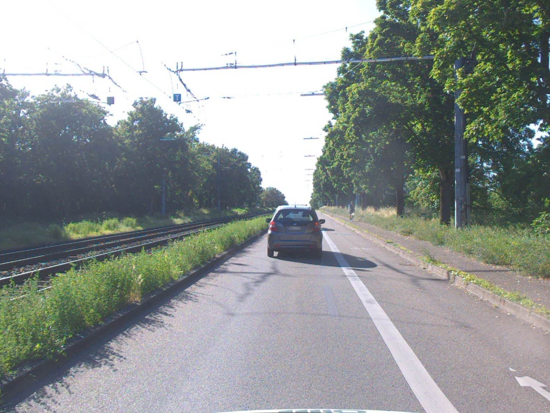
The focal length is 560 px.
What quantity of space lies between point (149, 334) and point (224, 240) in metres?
11.1

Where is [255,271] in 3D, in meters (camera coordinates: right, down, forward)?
(-0.45, 1.46, 13.19)

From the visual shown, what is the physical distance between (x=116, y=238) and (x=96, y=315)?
21.0 m

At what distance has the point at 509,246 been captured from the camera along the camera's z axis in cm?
1420

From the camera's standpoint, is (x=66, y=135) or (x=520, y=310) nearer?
(x=520, y=310)

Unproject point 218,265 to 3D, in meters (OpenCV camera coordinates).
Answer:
(-1.44, 1.44, 14.27)

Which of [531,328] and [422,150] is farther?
[422,150]

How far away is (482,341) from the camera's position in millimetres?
6505

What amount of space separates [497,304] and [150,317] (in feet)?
17.9

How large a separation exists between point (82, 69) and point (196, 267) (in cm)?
1181

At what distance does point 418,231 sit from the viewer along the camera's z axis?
78.8ft

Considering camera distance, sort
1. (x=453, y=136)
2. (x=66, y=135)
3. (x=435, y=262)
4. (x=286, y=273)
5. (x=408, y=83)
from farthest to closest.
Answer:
(x=66, y=135) → (x=408, y=83) → (x=453, y=136) → (x=435, y=262) → (x=286, y=273)

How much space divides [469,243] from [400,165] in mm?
20185

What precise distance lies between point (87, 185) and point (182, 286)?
48.3 meters

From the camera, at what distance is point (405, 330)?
6.99m

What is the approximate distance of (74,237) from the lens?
24.5 meters

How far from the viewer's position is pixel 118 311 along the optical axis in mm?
7352

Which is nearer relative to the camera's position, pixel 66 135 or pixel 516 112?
pixel 516 112

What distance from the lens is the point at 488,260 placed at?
1366cm

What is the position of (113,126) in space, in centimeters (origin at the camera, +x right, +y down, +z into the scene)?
(-1874, -885, 6503)

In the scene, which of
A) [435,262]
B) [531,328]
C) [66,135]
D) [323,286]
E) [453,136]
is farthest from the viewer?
[66,135]

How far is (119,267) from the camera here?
8.78 meters

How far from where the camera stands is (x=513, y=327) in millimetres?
7209
